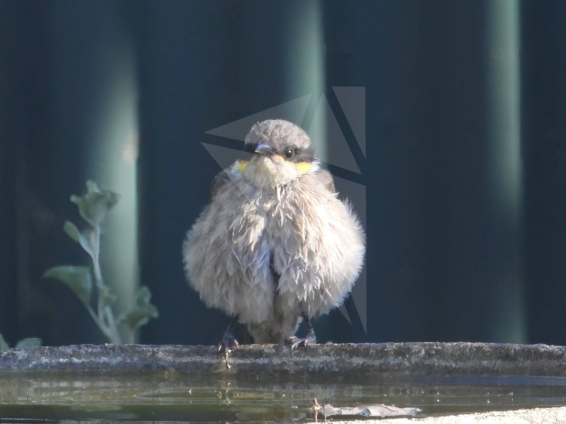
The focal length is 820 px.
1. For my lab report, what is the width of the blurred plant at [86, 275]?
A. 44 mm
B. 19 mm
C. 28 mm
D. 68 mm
D
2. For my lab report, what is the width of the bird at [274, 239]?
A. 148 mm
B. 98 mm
B
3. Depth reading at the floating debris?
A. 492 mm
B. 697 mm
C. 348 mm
C
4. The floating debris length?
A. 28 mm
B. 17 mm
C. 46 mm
C
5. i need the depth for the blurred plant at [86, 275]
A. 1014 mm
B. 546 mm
B
